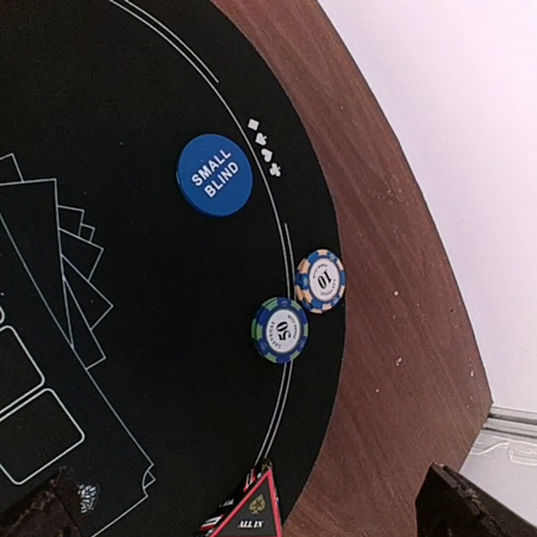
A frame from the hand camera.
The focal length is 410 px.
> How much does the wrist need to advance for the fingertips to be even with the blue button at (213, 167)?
Roughly 168 mm.
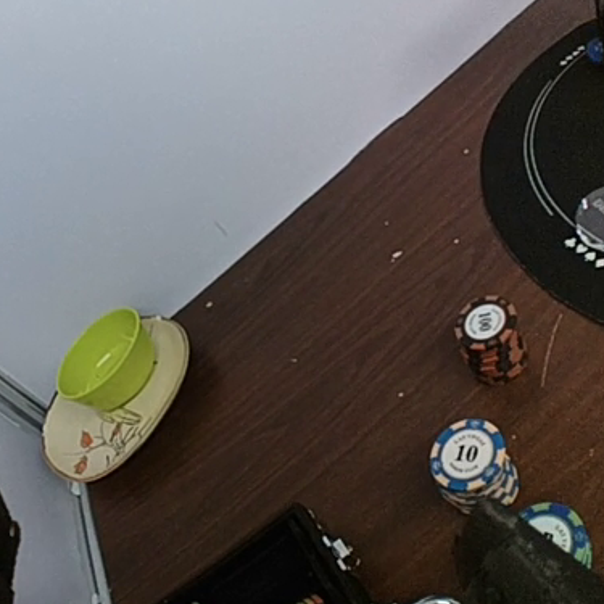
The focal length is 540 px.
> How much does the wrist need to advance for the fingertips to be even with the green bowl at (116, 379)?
Roughly 334 mm.
